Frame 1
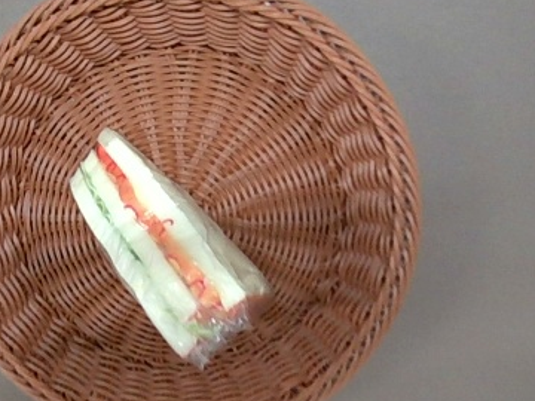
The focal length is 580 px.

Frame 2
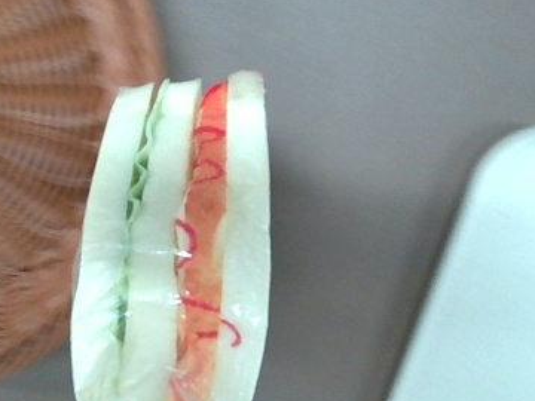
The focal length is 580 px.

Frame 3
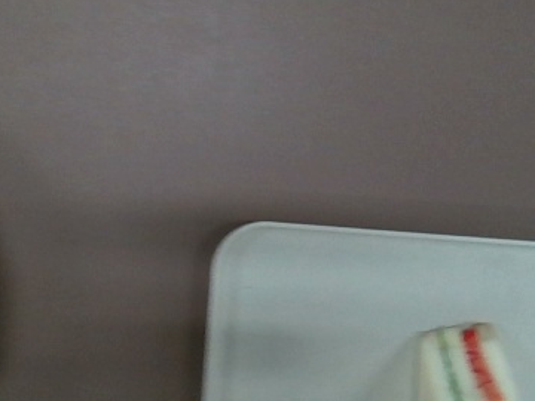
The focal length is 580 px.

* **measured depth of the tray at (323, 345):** 40 centimetres.
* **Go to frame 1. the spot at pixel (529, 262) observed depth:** 42 centimetres.
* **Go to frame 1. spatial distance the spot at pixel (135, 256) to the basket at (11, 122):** 12 centimetres.
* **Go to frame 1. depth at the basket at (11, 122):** 35 centimetres.
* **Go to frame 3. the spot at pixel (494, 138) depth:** 39 centimetres.
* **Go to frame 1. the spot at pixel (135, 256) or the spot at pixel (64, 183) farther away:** The spot at pixel (64, 183).
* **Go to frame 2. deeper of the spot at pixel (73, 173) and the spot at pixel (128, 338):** The spot at pixel (73, 173).
